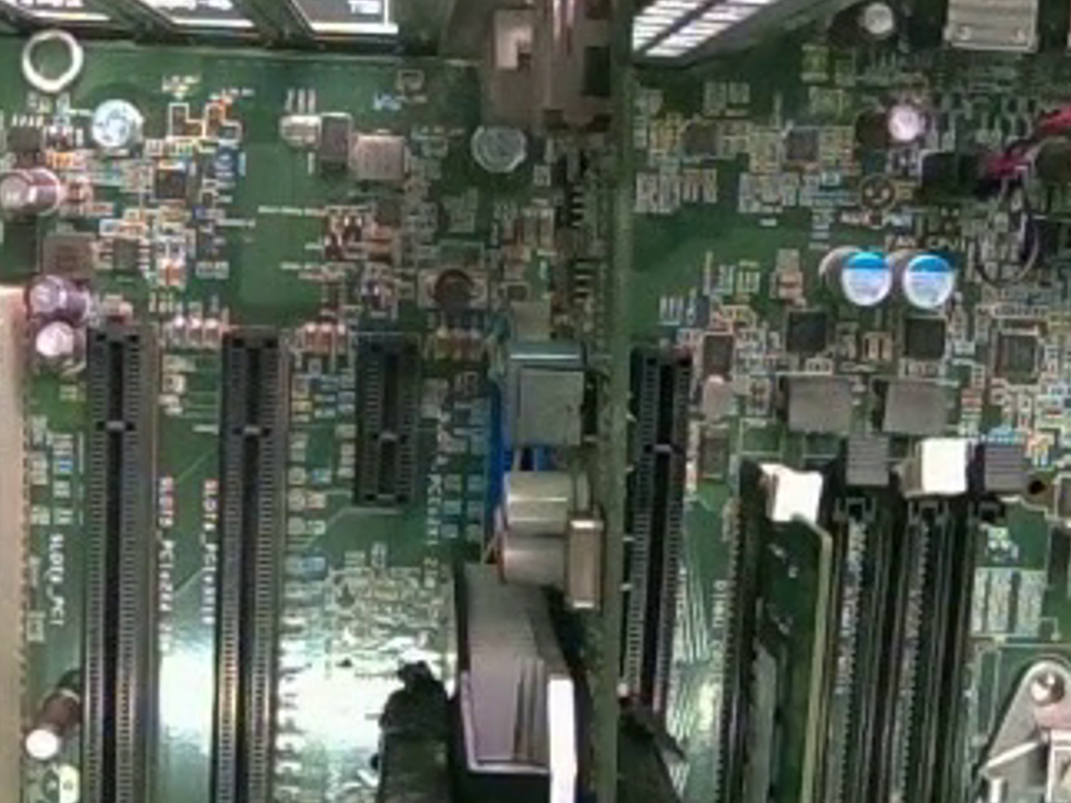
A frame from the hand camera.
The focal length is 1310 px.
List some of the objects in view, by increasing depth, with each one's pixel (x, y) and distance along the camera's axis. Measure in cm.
- black expansion slot: [661, 379], 20.0 cm
- black expansion slot: [386, 363], 20.2 cm

